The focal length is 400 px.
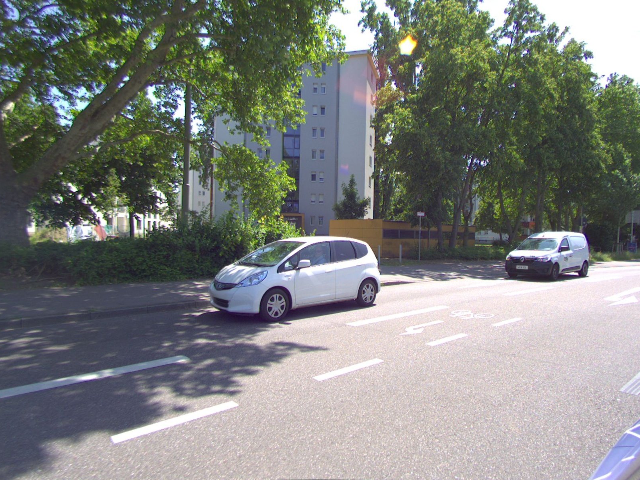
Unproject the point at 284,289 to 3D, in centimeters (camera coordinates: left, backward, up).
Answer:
(65, -727, -88)

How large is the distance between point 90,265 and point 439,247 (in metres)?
18.6

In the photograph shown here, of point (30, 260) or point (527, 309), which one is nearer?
point (527, 309)

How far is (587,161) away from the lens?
27451 mm

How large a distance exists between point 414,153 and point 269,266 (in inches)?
627

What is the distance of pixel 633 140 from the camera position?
36166 mm

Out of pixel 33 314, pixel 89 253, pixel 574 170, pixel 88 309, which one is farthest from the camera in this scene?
pixel 574 170

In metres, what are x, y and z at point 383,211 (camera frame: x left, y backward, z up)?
(-10.92, -67.64, 4.66)

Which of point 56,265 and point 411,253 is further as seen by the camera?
point 411,253

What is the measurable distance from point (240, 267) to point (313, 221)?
137 feet

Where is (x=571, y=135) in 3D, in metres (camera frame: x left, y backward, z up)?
(-17.59, -27.67, 7.02)

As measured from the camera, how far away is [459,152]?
22.2 meters

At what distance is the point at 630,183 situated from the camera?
2958cm

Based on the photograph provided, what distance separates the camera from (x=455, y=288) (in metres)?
11.9

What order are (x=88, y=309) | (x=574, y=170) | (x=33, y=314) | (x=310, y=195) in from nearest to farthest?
(x=33, y=314) → (x=88, y=309) → (x=574, y=170) → (x=310, y=195)

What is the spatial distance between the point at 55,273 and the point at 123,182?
2219 cm

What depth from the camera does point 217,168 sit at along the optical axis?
18.3 meters

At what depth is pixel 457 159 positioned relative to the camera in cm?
2066

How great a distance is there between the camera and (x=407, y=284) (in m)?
12.9

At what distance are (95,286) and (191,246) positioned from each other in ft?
9.93

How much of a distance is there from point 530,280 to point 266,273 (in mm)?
10949

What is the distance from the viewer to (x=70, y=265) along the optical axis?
10097 mm

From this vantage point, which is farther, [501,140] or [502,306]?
[501,140]
